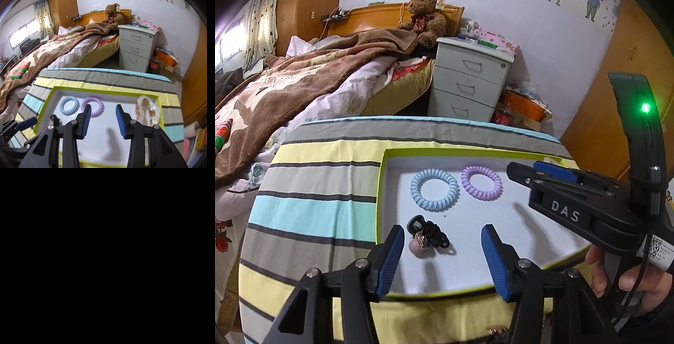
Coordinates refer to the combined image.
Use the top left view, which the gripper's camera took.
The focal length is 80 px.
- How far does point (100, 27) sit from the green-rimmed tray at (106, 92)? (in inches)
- 38.2 inches
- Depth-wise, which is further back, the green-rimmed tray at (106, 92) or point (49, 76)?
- point (49, 76)
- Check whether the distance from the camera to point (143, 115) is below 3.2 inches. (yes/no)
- no
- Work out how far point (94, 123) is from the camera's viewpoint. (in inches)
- 6.3 inches
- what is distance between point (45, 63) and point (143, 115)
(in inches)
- 25.9 inches
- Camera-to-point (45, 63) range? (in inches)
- 18.5 inches
